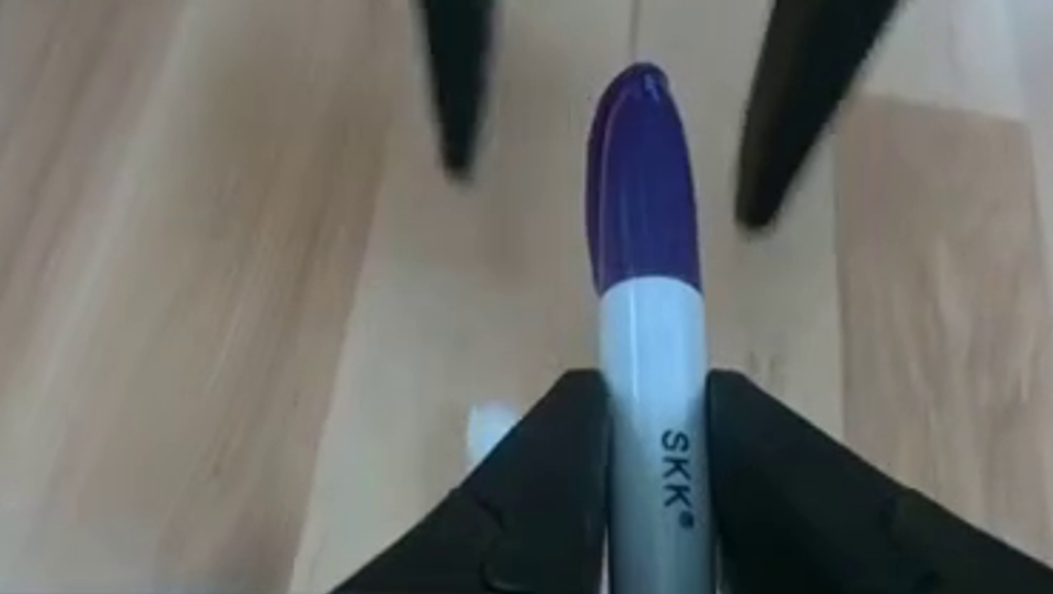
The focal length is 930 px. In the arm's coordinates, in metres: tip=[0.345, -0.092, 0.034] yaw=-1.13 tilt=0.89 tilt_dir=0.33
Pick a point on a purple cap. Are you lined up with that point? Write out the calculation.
Purple cap: at (643, 192)
Going straight down, the gripper lands at: (659, 419)
Error right in the picture ≈ -0.004 m
Error up in the picture ≈ 0.025 m
Picture right, in the arm's axes = (cos(yaw), sin(yaw)) = (cos(-1.13), sin(-1.13)) = (0.427, -0.904)
Picture up, in the arm's axes = (-sin(yaw), cos(yaw)) = (0.904, 0.427)
Move = error right · picture right + error up · picture up = -0.004 · (0.427, -0.904) + 0.025 · (0.904, 0.427) = (0.021, 0.014) m
Goal = tip + move = (0.345, -0.092) + (0.021, 0.014) = (0.366, -0.078) m
Length of the move = √(0.021² + 0.014²) = 0.025 m
Lined up (within 0.02 m)? 0.025 ≥ 0.02, so no
